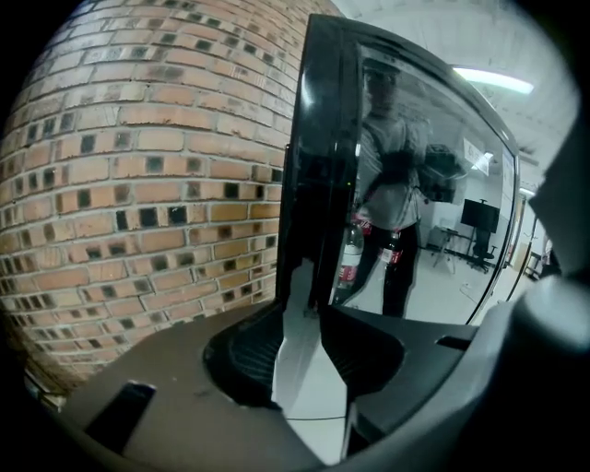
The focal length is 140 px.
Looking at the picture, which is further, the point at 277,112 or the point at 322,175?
the point at 277,112

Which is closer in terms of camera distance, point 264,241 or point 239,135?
point 239,135

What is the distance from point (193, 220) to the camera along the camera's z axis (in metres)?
0.312

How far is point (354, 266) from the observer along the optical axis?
11.46 inches

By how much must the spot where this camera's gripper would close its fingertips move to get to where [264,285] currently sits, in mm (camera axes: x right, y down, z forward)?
(-154, 175, 441)

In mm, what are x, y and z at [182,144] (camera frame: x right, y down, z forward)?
(-277, -207, 242)

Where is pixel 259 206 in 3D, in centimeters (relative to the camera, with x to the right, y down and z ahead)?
(-13.1, -7.9, 44.7)

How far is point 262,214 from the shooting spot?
46.2 centimetres

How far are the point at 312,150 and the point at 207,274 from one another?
0.449m

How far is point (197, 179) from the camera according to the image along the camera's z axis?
0.295 meters

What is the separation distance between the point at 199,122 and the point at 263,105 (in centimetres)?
20.5

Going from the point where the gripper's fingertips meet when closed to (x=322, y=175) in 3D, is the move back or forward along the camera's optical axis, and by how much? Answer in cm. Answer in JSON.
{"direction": "back", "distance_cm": 2.5}

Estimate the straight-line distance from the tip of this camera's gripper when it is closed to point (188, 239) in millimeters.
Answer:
365

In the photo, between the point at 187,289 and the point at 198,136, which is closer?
the point at 198,136

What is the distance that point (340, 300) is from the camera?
30.2cm

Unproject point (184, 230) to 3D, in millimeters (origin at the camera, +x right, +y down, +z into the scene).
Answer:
(-296, 0, 302)

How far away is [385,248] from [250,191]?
414mm

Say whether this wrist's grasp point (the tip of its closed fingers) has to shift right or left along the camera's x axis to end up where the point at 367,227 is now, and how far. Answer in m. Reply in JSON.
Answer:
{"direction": "right", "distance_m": 0.175}

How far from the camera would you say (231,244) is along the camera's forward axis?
41.0 centimetres

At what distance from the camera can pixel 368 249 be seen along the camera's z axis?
35.6cm

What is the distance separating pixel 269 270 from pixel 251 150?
17.41 inches

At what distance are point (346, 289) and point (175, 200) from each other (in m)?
0.461

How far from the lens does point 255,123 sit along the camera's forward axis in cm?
35.0

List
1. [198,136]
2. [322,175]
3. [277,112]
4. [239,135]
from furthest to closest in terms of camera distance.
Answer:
1. [277,112]
2. [239,135]
3. [198,136]
4. [322,175]

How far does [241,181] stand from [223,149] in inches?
3.96

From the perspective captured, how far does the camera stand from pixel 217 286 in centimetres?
40.2

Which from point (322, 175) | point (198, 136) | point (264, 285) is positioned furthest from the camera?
point (264, 285)
